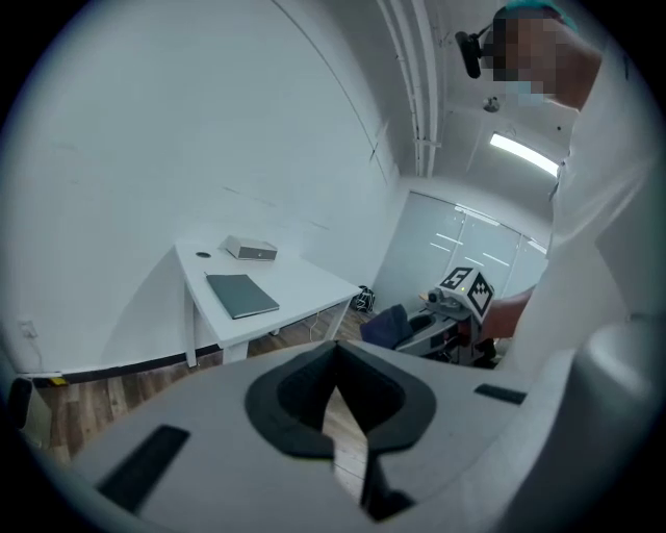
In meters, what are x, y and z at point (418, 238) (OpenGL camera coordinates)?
(1.456, 0.447, -2.479)

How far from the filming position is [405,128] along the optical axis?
179.1 cm

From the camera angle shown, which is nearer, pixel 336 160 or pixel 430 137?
pixel 336 160

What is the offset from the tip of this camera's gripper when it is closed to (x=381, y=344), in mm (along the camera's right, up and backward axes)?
(59, -58, -93)

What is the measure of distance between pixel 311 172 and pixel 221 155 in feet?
1.923

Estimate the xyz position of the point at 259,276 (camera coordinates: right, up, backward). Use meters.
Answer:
(-0.295, -0.046, -0.590)

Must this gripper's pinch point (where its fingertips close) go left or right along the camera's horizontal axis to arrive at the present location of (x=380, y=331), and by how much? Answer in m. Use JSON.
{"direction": "right", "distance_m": 0.058}

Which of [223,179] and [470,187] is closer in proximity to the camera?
[223,179]

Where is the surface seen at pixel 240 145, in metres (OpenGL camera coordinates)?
(-0.417, 0.539, -0.542)

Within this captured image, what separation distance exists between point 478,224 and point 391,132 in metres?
2.017

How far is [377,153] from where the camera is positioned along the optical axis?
1.541 metres

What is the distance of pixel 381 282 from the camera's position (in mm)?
2764

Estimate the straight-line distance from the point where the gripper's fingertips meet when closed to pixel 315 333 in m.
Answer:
1.501

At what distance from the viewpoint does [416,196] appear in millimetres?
2445

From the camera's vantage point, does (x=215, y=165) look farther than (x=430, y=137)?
No

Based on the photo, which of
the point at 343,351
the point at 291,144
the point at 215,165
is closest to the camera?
the point at 343,351

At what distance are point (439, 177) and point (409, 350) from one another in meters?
3.152

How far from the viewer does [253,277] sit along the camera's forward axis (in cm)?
56.4

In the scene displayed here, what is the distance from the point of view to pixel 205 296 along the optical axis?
1.115 feet

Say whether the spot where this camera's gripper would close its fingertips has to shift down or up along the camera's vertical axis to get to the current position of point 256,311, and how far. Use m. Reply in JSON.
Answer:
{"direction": "down", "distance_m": 0.066}

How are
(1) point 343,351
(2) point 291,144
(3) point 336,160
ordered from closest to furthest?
(1) point 343,351 < (2) point 291,144 < (3) point 336,160

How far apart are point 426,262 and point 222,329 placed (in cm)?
282.8

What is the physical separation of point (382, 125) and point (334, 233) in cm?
138.0

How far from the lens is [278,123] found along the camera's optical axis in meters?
0.615

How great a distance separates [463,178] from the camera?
2.046m

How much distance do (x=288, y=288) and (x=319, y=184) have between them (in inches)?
32.90

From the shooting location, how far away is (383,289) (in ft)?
9.026
